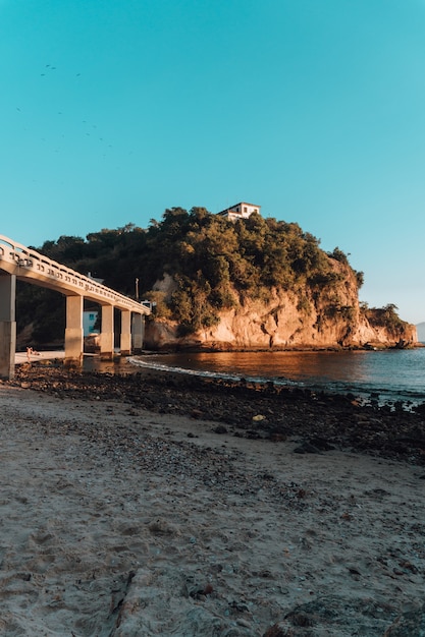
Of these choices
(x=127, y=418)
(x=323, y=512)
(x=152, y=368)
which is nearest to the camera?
(x=323, y=512)

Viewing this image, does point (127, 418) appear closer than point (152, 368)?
Yes

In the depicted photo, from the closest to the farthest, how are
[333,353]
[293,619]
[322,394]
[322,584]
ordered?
1. [293,619]
2. [322,584]
3. [322,394]
4. [333,353]

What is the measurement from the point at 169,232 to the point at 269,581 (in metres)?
77.2

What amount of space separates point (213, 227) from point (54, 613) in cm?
7337

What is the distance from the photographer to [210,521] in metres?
4.80

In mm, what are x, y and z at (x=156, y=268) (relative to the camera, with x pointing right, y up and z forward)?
(-11346, 10211, 75875)

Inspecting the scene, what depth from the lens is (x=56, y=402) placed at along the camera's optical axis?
1438cm

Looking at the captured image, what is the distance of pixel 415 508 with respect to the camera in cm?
581

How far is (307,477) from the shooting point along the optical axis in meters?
7.02

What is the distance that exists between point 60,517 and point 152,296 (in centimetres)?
6194

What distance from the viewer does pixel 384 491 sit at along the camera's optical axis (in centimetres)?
649

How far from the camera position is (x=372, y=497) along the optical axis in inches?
243

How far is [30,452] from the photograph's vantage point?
722 centimetres

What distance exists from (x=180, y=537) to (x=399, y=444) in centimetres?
837

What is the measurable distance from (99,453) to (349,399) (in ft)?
49.8

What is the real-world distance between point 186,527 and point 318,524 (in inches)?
68.8

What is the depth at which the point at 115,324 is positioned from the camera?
71.9m

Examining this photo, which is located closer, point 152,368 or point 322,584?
point 322,584

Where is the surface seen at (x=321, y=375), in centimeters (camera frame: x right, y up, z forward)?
(889, -469, 3056)

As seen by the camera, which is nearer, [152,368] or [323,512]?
[323,512]

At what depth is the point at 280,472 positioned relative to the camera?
23.7 ft

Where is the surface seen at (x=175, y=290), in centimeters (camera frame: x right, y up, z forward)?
(-665, 508, 6794)
